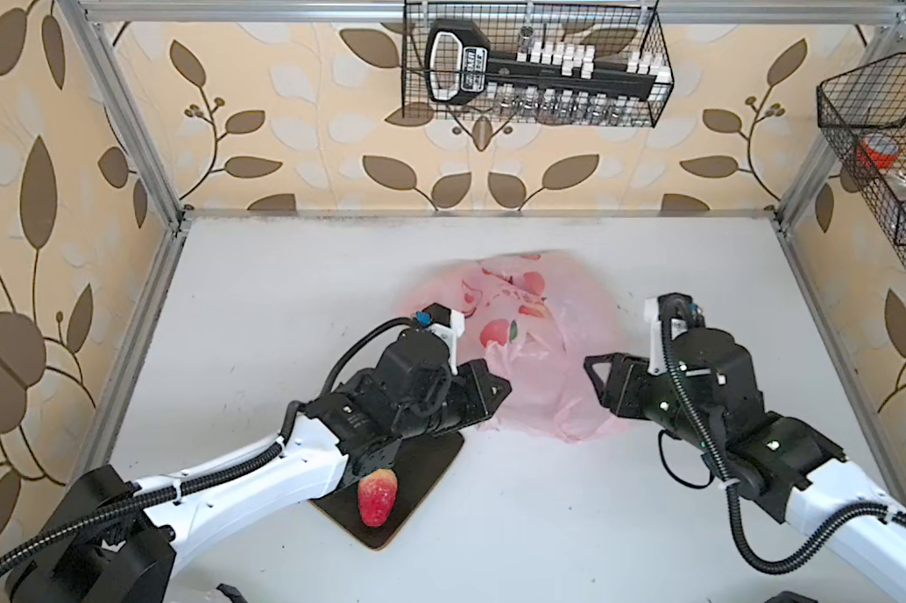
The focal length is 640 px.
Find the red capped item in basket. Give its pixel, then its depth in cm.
(882, 148), 89.2 cm
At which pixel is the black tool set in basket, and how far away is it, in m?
(462, 66), 0.860 m
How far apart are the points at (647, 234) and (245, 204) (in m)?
0.77
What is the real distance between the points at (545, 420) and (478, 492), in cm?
13.6
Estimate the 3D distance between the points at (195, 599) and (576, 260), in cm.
85.1
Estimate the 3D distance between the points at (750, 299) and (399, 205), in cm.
65.3
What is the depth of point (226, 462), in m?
0.51
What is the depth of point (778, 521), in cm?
56.6
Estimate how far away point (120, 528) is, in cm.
47.1
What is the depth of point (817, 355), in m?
1.04
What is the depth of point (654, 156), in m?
1.17
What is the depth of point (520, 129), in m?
1.13
